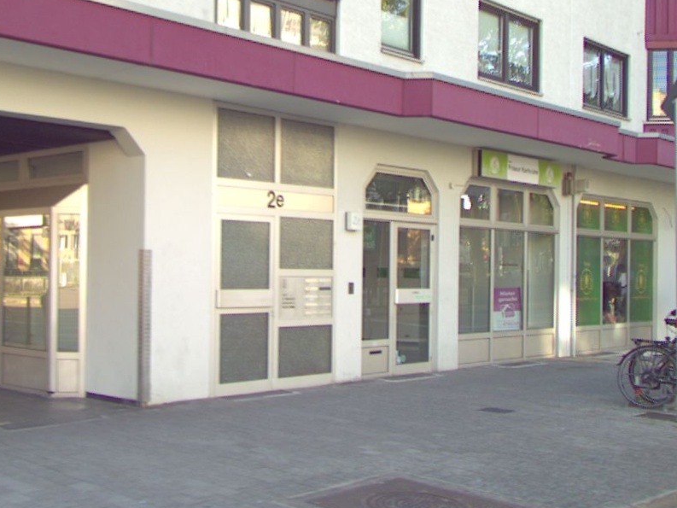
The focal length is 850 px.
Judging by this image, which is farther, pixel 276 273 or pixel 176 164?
pixel 276 273

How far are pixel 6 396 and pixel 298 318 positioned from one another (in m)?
3.67

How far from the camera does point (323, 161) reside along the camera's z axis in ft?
36.6

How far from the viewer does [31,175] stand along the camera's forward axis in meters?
12.0

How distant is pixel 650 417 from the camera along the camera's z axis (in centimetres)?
919

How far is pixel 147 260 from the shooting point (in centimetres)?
901

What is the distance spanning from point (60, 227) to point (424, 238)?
581 centimetres

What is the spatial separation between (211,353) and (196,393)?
0.48 meters

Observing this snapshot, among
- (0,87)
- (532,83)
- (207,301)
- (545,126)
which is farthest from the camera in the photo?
(532,83)

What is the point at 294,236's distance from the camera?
10.7 m

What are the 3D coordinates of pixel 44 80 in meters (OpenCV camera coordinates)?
(-2.92, -1.67, 8.15)

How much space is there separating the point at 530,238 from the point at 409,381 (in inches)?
190

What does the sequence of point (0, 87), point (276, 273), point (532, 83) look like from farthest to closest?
point (532, 83) → point (276, 273) → point (0, 87)

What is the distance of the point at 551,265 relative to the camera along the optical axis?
1597 centimetres

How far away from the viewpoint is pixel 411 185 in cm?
1587

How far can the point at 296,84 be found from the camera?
367 inches

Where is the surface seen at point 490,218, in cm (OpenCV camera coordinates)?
(238, -55, 1411)

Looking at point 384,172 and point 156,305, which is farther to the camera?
point 384,172

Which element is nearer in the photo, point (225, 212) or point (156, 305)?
point (156, 305)

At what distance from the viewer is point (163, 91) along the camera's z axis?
9206 mm

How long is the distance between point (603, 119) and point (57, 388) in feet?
30.8

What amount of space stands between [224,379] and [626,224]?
10728mm

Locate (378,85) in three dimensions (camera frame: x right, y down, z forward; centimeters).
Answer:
(46, -194, 1038)
